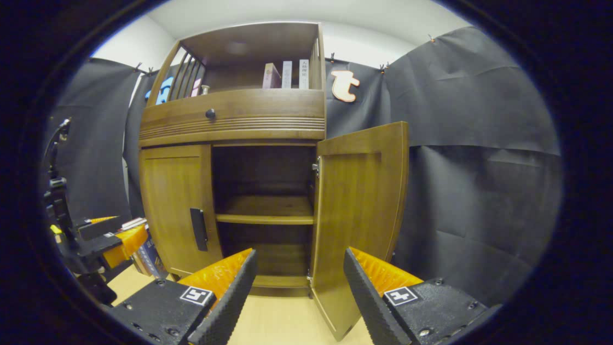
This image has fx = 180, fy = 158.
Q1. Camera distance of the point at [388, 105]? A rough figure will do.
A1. 41in, roughly.

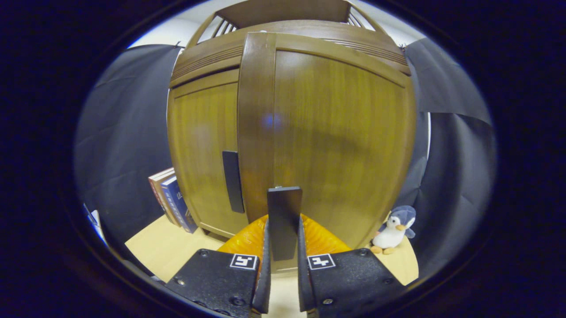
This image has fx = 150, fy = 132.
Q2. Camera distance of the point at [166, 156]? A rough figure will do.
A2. 22in, roughly.

